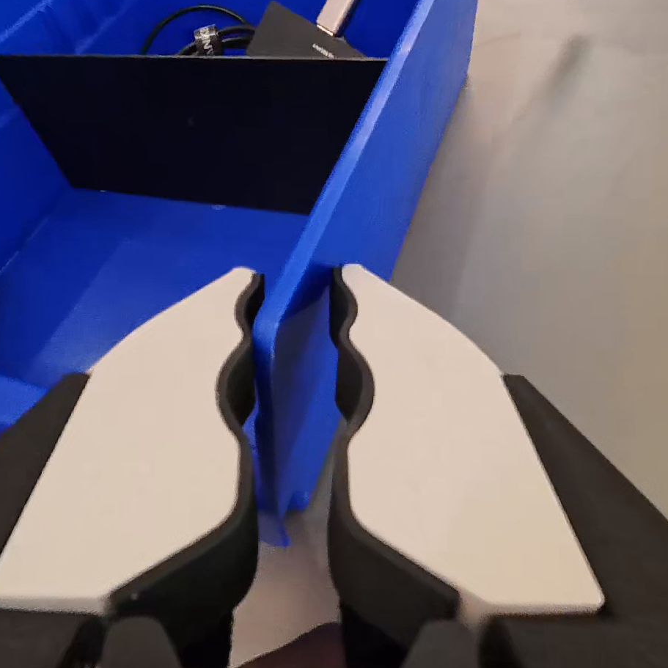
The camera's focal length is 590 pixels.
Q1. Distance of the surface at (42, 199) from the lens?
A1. 11.5 inches.

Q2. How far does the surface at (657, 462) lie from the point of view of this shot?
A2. 7.2 inches.

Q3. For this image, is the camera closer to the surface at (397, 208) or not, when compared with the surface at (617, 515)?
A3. No.

